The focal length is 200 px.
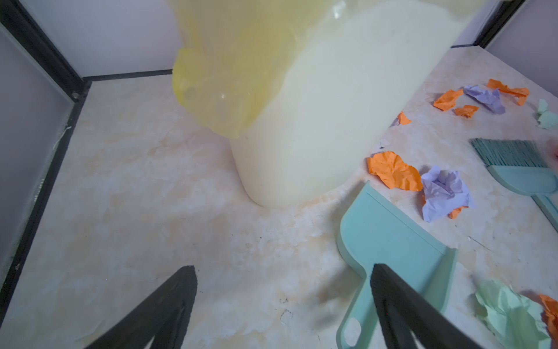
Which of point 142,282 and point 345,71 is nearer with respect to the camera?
point 345,71

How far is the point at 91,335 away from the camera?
0.203 m

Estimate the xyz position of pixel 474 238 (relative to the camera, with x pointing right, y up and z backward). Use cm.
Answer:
(28.6, -10.0, -28.9)

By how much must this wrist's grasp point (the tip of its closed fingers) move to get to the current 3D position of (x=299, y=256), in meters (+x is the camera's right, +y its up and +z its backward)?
(0.025, -0.060, -0.165)

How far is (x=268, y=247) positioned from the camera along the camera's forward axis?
0.860ft

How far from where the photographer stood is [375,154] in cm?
35.1

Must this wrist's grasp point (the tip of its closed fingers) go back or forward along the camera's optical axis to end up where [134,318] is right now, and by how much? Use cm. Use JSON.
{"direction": "back", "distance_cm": 3.1}

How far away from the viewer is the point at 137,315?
0.212ft

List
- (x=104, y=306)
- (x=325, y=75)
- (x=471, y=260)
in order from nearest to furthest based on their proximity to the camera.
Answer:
(x=325, y=75) → (x=104, y=306) → (x=471, y=260)

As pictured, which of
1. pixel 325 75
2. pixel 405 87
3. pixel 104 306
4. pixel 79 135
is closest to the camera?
pixel 325 75

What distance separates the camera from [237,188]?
1.000ft

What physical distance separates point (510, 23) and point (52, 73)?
1215mm

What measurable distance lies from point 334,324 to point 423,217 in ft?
0.651

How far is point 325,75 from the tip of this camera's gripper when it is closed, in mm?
101

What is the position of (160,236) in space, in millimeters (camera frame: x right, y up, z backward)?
(-162, -87, -260)

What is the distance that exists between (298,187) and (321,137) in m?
0.094

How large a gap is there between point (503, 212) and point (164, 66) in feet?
2.325

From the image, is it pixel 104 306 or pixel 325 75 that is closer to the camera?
pixel 325 75

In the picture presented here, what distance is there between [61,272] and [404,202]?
0.469 meters

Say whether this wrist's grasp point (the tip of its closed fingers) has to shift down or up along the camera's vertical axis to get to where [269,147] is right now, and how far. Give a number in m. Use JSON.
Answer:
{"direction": "up", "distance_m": 0.066}

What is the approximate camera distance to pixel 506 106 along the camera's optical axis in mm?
473

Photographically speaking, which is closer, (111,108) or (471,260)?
(471,260)

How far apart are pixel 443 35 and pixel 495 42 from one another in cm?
87.4

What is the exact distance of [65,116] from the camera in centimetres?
38.5

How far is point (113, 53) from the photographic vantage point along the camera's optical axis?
0.408m

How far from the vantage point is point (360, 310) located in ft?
0.670

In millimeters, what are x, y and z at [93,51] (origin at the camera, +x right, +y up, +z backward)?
(-383, 218, -396)
